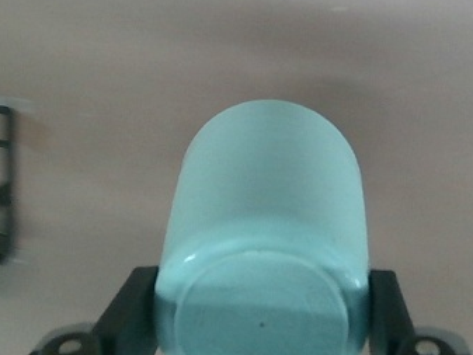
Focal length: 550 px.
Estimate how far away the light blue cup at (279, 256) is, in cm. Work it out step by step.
Physical size ≈ 5.2 cm
Endpoints: (163, 256), (367, 256)
Apparent size = 367 - 163 = 204 px
Depth = focal length * physical size / apparent size = 550 * 5.2 / 204 = 14.0 cm
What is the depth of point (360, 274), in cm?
13.5
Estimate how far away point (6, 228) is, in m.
0.432
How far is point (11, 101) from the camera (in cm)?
41.1
